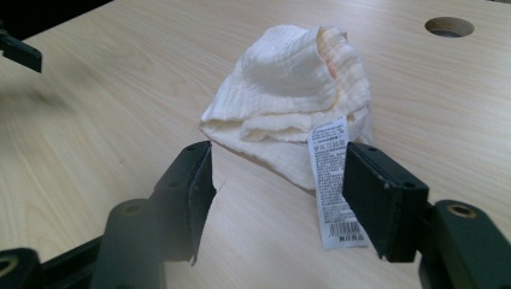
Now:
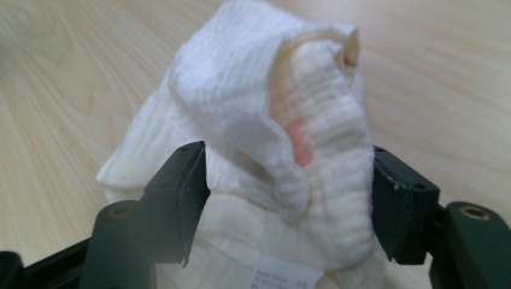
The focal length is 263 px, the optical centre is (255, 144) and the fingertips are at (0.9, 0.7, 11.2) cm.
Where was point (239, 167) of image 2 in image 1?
[293, 97]
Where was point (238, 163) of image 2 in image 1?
[292, 95]
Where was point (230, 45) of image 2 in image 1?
[281, 42]
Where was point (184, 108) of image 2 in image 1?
[254, 78]
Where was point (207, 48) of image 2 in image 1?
[267, 46]
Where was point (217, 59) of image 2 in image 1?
[276, 48]
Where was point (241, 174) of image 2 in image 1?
[295, 99]
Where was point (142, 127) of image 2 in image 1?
[226, 91]
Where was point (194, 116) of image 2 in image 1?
[264, 77]
